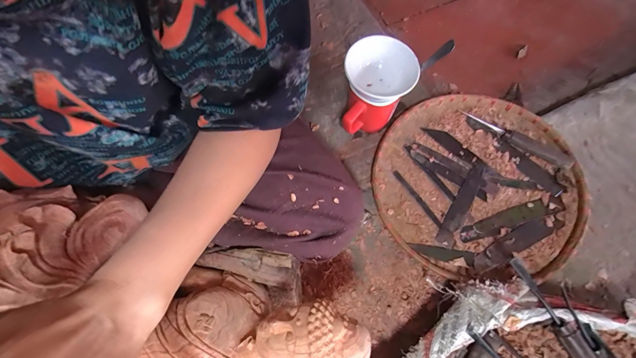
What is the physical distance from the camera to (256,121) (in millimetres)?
251

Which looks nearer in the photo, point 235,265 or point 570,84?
point 235,265

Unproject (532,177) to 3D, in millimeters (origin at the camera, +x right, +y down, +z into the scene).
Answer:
(326, -3, 432)

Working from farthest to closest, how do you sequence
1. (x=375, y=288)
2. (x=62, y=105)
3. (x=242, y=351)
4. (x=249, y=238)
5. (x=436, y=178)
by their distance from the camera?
(x=436, y=178) → (x=375, y=288) → (x=249, y=238) → (x=242, y=351) → (x=62, y=105)

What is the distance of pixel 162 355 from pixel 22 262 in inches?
5.18

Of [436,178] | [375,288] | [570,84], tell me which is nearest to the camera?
[375,288]

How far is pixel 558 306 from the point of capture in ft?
1.04

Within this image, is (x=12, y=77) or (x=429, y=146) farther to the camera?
(x=429, y=146)

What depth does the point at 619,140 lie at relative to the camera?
17.54 inches

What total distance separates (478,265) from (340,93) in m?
0.35

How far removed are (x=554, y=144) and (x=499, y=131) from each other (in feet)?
0.26

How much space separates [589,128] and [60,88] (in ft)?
2.19

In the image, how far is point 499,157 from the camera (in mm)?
447

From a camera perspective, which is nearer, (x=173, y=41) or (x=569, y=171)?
(x=173, y=41)

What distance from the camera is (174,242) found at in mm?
206

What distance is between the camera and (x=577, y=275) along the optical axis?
1.272 feet

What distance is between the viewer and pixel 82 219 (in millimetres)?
273

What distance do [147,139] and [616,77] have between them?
0.76 metres

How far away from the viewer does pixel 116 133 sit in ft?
0.74

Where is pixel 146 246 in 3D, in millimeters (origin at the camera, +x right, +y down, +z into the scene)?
(-119, 47, 198)

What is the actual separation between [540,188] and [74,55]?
553 mm

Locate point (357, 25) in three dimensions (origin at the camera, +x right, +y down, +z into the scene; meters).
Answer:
(0.080, -0.308, 0.570)

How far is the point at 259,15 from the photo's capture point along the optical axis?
0.19 m
